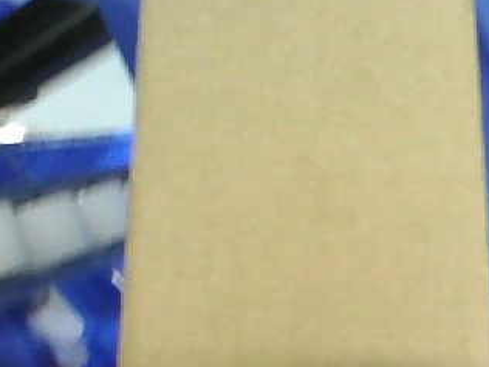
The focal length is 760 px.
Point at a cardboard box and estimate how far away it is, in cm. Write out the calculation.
Position in the image: (305, 259)
Edges: (129, 243), (488, 243)
Size in the image = 488 - 129 = 359 px
True size ≈ 4.7 cm
Depth = focal length * true size / size in the image = 760 * 4.7 / 359 = 9.9 cm
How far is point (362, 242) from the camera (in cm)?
9.7
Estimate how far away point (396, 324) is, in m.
0.096
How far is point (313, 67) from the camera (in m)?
0.100
